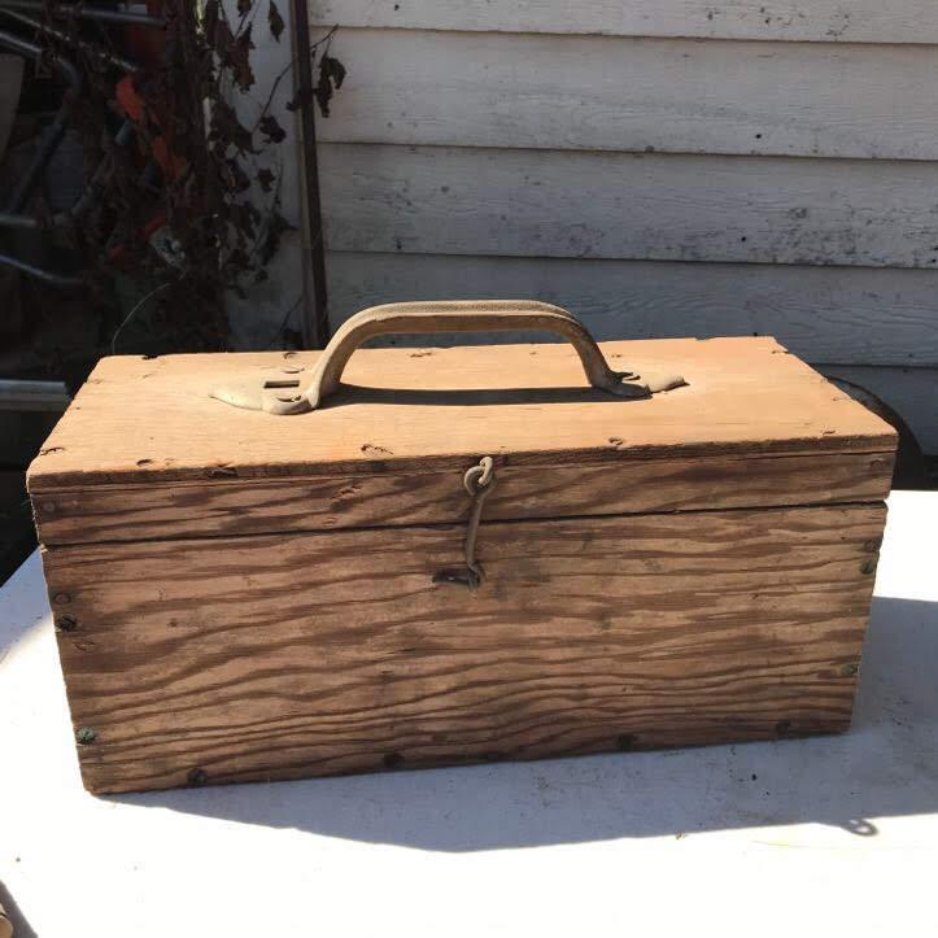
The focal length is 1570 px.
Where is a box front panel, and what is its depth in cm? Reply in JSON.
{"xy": [459, 648], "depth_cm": 71.1}
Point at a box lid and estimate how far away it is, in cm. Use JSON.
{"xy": [444, 435], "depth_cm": 68.5}
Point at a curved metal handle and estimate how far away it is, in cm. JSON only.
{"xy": [433, 323], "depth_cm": 70.4}
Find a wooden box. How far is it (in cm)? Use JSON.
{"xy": [379, 568], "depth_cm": 68.8}
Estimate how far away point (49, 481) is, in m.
0.65
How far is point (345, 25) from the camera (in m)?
1.05
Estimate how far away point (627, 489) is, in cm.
68.6
